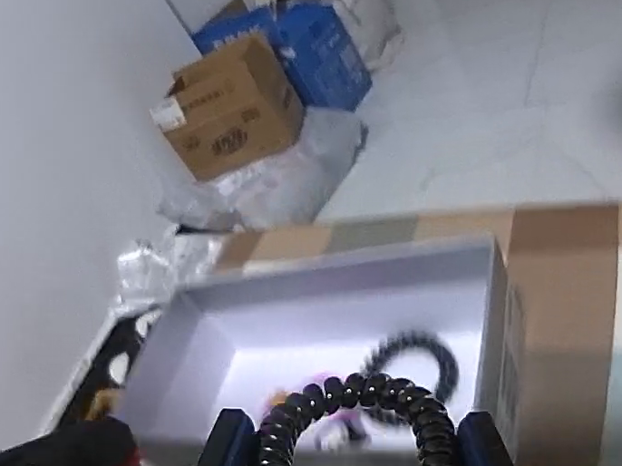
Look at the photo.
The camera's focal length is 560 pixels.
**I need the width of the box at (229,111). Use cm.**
approximately 28.9 cm

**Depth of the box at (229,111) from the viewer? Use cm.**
approximately 110.3 cm

